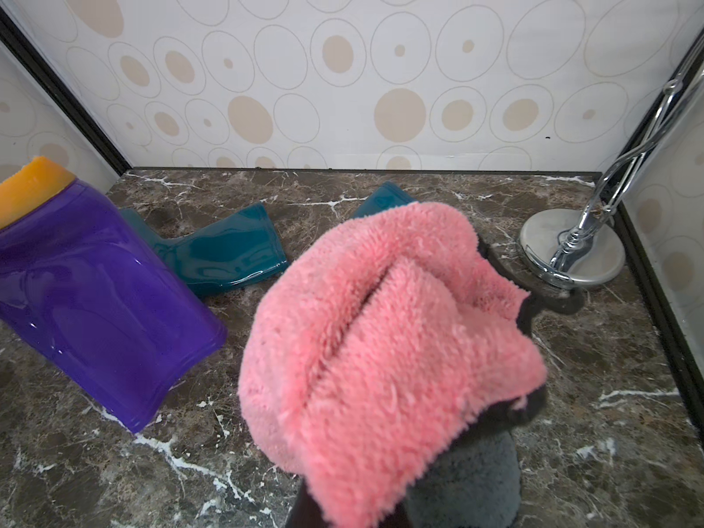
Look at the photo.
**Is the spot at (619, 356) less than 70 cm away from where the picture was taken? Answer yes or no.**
Yes.

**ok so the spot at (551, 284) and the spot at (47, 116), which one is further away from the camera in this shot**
The spot at (47, 116).

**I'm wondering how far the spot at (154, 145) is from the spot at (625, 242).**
104.8 cm.

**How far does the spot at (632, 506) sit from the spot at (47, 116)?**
119.3 cm.

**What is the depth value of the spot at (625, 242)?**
50.6 cm.

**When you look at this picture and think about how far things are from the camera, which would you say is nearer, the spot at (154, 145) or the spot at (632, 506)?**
The spot at (632, 506).

